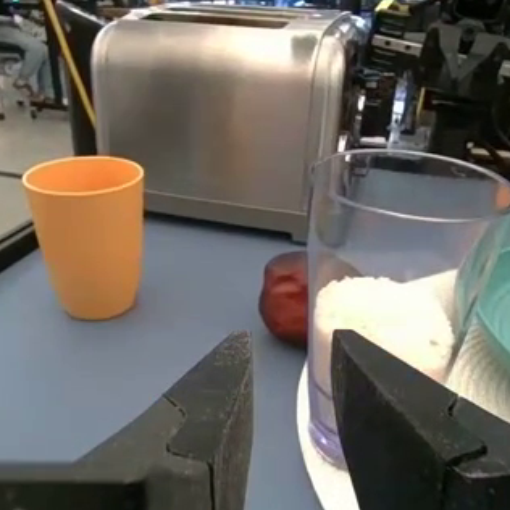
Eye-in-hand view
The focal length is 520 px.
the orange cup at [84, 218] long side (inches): 4.7
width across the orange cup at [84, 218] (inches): 2.7
